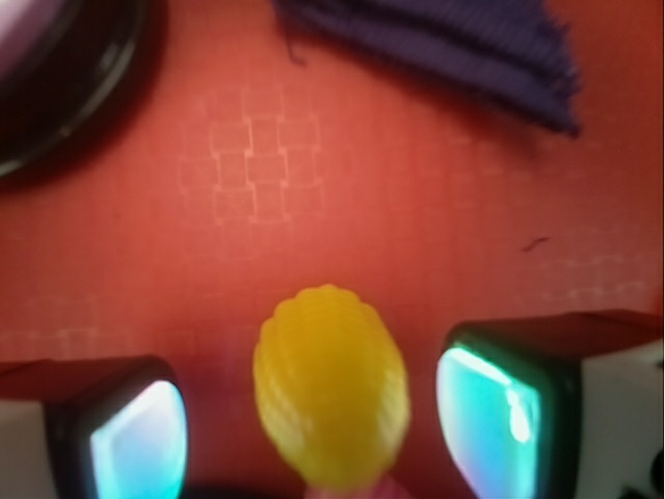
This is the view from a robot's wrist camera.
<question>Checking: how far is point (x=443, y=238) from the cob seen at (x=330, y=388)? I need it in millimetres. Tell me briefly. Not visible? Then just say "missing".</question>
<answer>The Euclidean distance from point (x=443, y=238) to the cob seen at (x=330, y=388) measures 48 millimetres.</answer>
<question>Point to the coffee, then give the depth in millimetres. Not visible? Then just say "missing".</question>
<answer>missing</answer>
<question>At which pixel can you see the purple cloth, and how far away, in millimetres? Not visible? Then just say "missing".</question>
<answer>(x=457, y=47), 74 millimetres</answer>
